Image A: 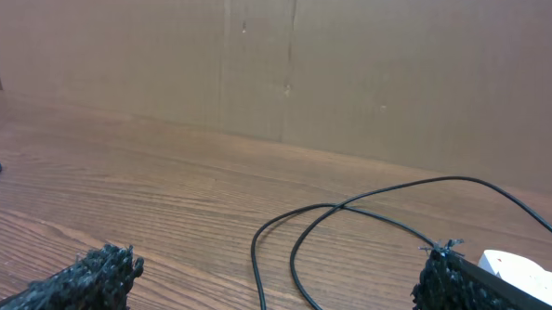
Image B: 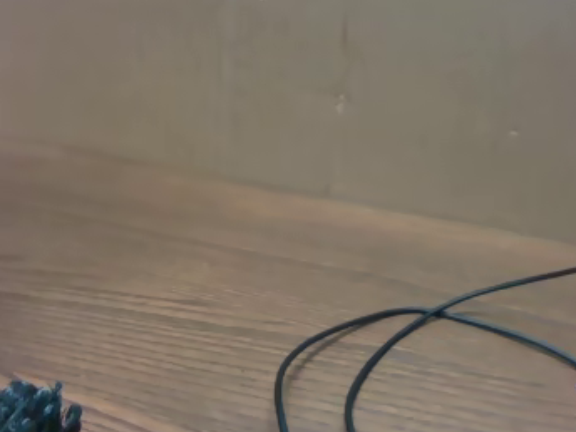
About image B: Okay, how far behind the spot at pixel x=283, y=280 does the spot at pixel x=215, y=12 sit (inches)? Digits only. 5.6
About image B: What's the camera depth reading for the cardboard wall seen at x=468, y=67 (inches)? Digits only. 21.8
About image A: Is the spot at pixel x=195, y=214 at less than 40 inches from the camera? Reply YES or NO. YES
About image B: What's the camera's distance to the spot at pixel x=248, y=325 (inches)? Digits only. 16.8
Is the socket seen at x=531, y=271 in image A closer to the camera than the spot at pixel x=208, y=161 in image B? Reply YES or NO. YES
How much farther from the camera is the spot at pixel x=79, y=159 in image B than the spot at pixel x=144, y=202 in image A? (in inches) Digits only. 11.9
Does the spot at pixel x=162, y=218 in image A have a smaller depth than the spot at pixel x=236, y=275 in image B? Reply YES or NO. YES
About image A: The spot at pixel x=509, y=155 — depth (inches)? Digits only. 21.3
